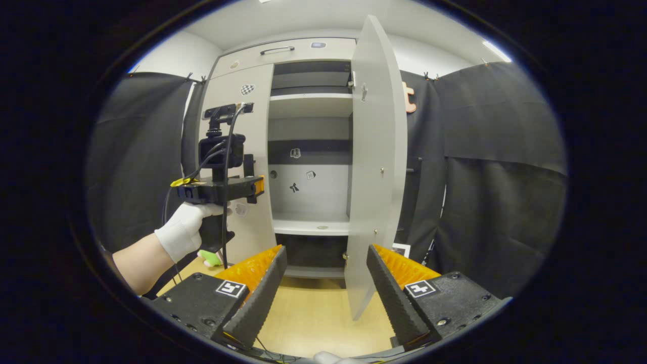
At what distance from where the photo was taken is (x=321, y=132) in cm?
64.4

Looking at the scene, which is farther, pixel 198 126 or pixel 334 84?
pixel 334 84

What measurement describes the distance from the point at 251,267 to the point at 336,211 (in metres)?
0.655

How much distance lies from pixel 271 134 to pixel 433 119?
100.4 cm

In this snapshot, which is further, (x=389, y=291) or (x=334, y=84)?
(x=334, y=84)

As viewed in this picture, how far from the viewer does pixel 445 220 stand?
2.953 ft

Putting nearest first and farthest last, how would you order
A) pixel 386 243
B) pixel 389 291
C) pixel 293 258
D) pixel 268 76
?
pixel 389 291
pixel 386 243
pixel 268 76
pixel 293 258

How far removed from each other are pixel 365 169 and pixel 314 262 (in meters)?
0.568

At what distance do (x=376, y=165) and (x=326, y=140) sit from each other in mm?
479

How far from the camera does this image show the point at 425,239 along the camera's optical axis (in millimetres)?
1034

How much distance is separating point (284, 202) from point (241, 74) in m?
0.638

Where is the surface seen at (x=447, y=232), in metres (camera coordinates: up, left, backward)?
(-0.376, -0.870, -0.876)

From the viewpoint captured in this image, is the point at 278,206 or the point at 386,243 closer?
the point at 386,243

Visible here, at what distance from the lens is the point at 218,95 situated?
1.141ft

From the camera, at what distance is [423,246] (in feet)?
3.466

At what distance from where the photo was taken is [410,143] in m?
0.878

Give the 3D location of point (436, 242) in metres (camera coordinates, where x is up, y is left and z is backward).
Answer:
(-0.501, -0.870, -0.981)

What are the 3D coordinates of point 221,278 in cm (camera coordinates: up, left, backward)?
(-7.1, 7.0, -7.5)

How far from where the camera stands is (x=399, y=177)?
0.163m

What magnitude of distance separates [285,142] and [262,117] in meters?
0.298

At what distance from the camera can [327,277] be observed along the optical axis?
547mm

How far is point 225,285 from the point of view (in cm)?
6.3

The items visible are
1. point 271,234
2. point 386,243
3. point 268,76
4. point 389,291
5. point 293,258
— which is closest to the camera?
point 389,291
